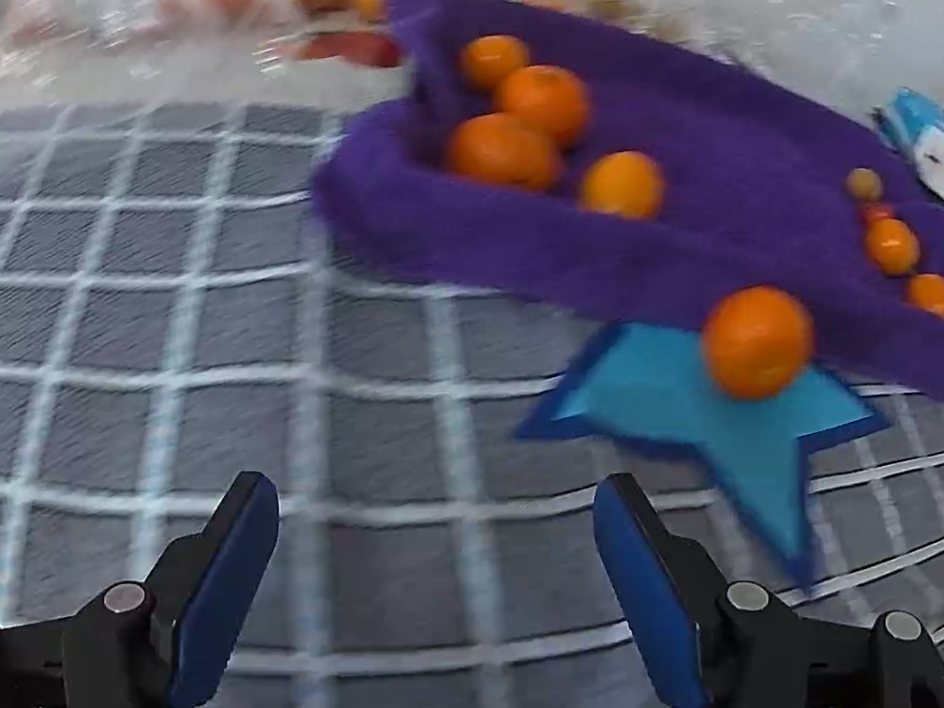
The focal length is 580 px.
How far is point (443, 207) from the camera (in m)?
0.178
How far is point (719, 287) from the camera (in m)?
0.184
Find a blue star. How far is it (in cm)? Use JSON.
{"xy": [636, 386], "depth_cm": 18.3}
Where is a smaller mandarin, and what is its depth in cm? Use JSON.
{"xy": [934, 293], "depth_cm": 21.8}
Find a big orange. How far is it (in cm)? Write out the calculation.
Position in the image: (496, 149)
Endpoints: (449, 140), (560, 160)
Size in the image = √((560 − 449)² + (160 − 140)²) = 113 px
Physical size ≈ 4.3 cm
Depth = focal length × physical size ÷ size in the image = 580 × 4.3 ÷ 113 = 22.1 cm
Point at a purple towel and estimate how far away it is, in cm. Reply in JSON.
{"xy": [756, 162], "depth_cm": 29.6}
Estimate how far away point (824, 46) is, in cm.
36.6
